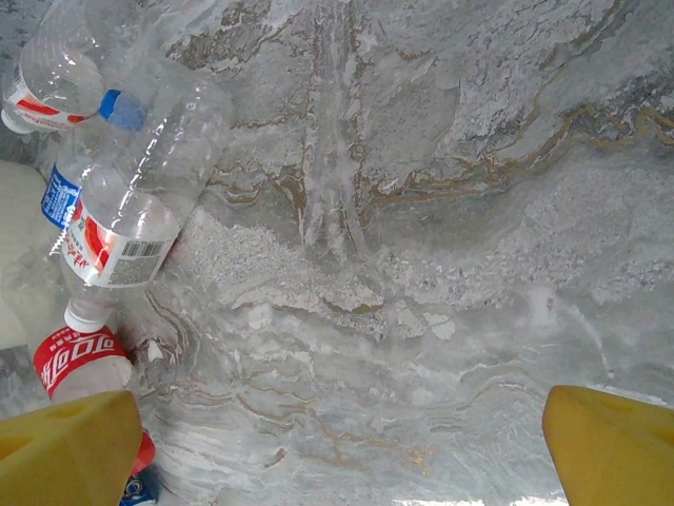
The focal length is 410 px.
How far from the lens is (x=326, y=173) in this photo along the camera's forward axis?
0.239 m

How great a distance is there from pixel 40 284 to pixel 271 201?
25.0 cm

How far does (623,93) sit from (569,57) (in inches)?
1.03

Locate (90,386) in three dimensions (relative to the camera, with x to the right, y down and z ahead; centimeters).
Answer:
(-19.7, 10.5, 32.3)

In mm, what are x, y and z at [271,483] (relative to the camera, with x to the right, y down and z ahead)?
(-44, 151, 268)

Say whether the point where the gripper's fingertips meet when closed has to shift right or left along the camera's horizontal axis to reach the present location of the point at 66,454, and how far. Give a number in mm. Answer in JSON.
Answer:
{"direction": "left", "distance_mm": 48}

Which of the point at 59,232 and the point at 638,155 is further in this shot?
the point at 59,232

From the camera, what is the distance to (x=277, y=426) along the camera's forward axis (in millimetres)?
264

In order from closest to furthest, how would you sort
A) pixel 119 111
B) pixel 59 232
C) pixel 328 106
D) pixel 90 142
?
pixel 328 106, pixel 119 111, pixel 90 142, pixel 59 232

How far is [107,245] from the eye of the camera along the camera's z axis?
0.277 metres

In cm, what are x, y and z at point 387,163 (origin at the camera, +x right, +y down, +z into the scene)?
(2.6, -4.7, 21.6)

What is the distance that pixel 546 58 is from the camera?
172 mm

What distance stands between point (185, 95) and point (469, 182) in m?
0.175

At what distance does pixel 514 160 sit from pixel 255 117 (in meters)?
0.169

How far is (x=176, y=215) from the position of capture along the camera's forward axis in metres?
0.293

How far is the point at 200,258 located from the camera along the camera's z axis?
30.8 cm

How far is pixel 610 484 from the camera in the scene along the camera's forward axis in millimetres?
73

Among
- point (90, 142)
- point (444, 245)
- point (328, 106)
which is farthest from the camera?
point (90, 142)

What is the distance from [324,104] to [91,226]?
0.176 meters

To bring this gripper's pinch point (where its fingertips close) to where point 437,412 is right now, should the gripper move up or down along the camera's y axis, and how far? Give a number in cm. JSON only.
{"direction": "down", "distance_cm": 4.3}

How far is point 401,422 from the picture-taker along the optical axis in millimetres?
213

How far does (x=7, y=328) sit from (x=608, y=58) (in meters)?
0.461

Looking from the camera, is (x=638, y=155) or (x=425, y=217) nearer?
(x=638, y=155)

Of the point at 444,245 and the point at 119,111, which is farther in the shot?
the point at 119,111

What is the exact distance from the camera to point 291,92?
254mm

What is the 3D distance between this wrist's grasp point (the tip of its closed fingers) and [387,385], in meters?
0.131

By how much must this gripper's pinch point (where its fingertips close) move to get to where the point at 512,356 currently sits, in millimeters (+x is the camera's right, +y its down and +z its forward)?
(76, 10, 88)
